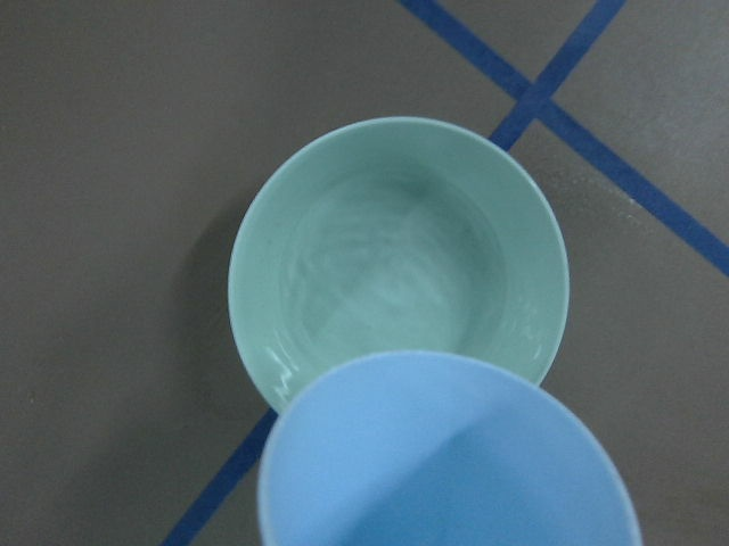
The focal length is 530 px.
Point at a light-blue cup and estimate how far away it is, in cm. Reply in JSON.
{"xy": [406, 448], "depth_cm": 15.5}
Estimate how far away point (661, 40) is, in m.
0.222
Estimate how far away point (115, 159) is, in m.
0.225
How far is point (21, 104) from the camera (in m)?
0.224
